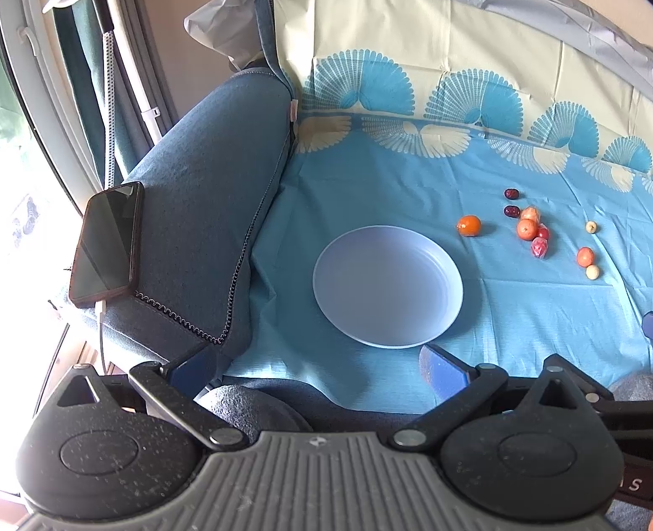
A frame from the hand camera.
Seen from the camera, the point at [113, 380] lies at a depth of 8.1 cm.
Looking through the camera, the point at [458, 28] is about 50.9 cm away.
The distance between the lens and the point at [89, 309] is 22.0 cm.
The point at [257, 72] appears at a camera distance of 62.4 cm.
The distance from the point at [458, 28] to the point at [373, 217] is 51.1 cm.
Measured from the camera, the point at [414, 198] is 53.7 cm away.
The segment joining the point at [257, 72] and the point at [414, 198] has a length of 47.2 cm.
In this image, the depth of the point at [373, 217] is roughly 50.7 cm.
